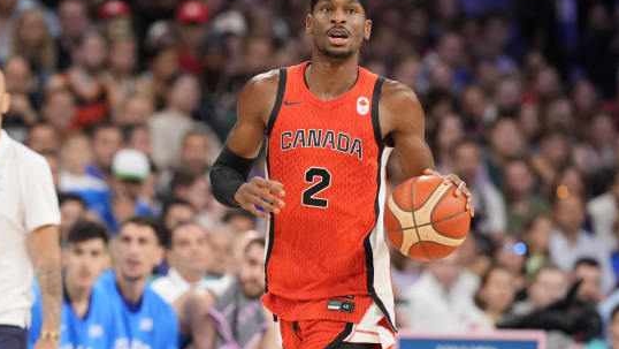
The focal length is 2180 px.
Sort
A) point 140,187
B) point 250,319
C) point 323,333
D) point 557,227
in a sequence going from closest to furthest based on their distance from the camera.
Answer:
1. point 323,333
2. point 250,319
3. point 140,187
4. point 557,227

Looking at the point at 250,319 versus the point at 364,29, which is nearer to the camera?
the point at 364,29

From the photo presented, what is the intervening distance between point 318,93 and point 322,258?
0.68 m

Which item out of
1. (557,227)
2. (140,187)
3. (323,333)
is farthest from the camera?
(557,227)

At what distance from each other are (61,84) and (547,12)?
10406 millimetres

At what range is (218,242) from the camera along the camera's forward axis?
15.9 meters

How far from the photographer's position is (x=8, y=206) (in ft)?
32.1

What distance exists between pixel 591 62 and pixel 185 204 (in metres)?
11.9

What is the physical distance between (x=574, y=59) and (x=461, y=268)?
10.2 meters

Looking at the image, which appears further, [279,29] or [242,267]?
[279,29]

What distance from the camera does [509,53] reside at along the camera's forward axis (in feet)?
88.1

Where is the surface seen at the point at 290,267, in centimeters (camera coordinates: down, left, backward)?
(37, 8, -872)

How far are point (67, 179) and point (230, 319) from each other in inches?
128

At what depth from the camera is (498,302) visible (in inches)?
645

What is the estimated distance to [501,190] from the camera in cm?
2051

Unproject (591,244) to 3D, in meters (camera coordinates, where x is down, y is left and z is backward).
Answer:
(0.64, -2.57, -19.85)

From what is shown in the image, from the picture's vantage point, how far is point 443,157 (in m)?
20.2

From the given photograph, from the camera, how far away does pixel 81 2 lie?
19989 millimetres

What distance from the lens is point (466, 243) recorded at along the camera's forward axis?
1785 centimetres

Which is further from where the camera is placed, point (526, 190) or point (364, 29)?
point (526, 190)

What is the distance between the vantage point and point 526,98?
77.2ft

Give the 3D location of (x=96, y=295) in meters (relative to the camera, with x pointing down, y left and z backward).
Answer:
(0.73, 1.29, -13.22)

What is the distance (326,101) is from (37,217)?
1.71 meters
